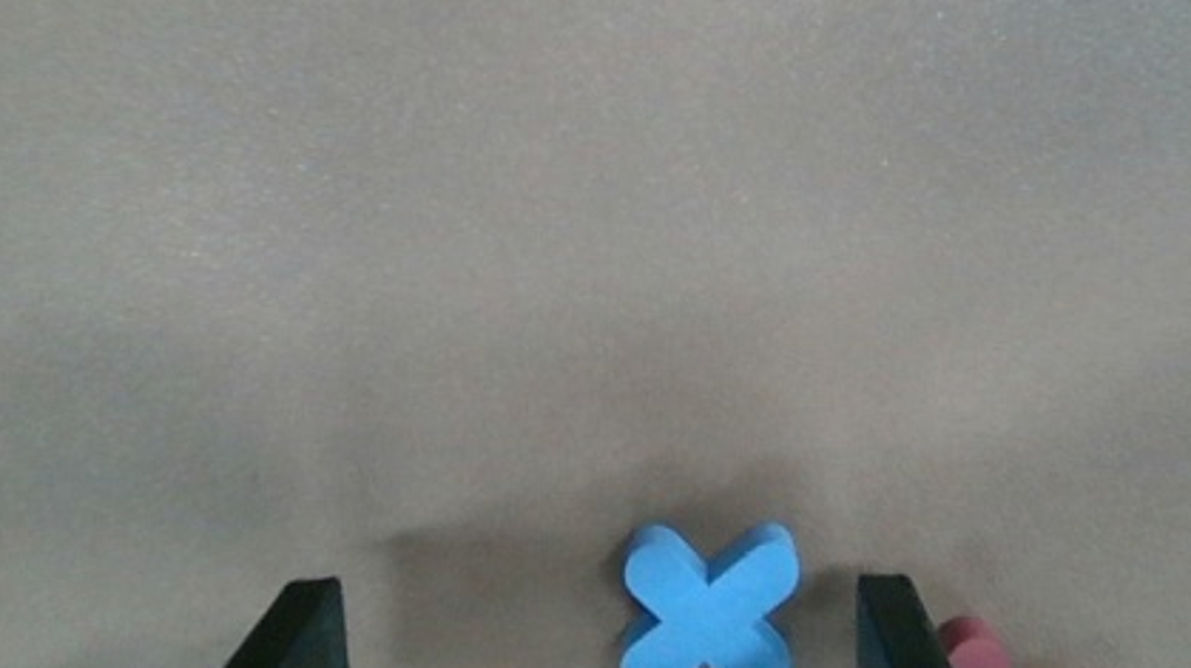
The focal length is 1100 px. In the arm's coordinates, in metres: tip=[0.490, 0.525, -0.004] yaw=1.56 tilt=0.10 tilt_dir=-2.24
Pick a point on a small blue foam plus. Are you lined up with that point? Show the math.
Small blue foam plus: at (712, 612)
Spot straight below the gripper: (598, 615)
Gap right in the picture ≈ 0.017 m
Gap up in the picture ≈ 0.004 m
Picture right, in the arm's axes = (cos(yaw), sin(yaw)) = (cos(1.56), sin(1.56)) = (0.011, 1.000)
Picture up, in the arm's axes = (-sin(yaw), cos(yaw)) = (-1.000, 0.011)
Move = gap right * picture right + gap up * picture up = 0.017 * (0.011, 1.000) + 0.004 * (-1.000, 0.011) = (-0.004, 0.017) m
Goal = tip + move = (0.490, 0.525) + (-0.004, 0.017) = (0.486, 0.542) m
Distance to move = sqrt((-0.004)^2 + 0.017^2) = 0.017 m
Lined up (within 0.02 m)? 0.017 < 0.02, so yes
